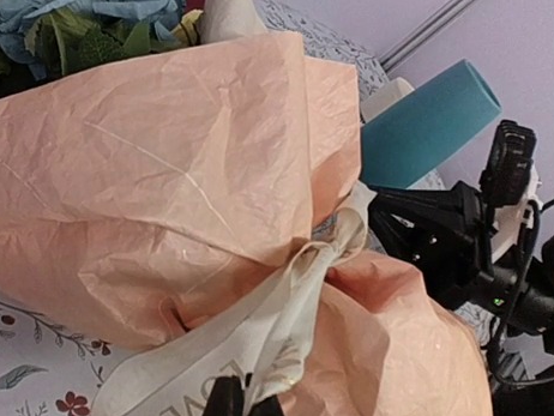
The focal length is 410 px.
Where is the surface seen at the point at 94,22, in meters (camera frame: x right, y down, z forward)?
(-0.087, -0.089, 0.168)

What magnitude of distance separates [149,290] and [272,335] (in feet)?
0.174

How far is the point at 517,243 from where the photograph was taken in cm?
25.4

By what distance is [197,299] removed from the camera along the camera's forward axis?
0.149 metres

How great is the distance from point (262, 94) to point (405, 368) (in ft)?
0.428

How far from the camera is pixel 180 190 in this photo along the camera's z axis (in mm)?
139

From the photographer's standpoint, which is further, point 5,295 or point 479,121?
point 479,121

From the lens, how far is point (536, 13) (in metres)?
0.692

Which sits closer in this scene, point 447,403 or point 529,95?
point 447,403

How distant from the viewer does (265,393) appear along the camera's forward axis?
83 mm

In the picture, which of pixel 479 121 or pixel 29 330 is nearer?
pixel 29 330

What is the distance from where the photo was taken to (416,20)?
0.853 m

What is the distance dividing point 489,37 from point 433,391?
86.3 centimetres

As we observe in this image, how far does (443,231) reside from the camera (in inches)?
10.55

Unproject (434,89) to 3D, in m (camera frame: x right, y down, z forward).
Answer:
(0.170, -0.123, 0.402)

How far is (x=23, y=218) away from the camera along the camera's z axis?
12.5 centimetres

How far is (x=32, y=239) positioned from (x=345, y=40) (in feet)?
2.743

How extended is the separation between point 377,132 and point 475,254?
0.224 meters

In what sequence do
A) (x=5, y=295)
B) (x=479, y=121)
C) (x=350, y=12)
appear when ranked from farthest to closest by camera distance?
(x=350, y=12)
(x=479, y=121)
(x=5, y=295)

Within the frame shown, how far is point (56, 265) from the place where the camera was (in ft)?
0.425

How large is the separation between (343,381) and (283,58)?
0.140 meters

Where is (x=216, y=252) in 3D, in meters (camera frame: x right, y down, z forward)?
(-0.022, 0.016, 0.145)

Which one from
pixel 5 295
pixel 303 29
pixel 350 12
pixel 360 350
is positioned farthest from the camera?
pixel 350 12
